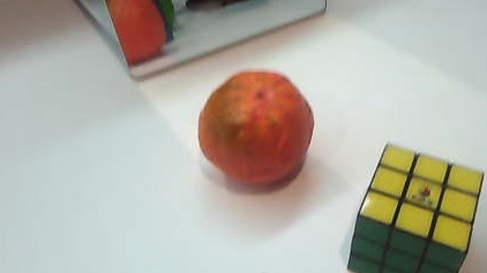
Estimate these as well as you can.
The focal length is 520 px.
For the orange fruit at (254, 129), the width is 2.8 in.
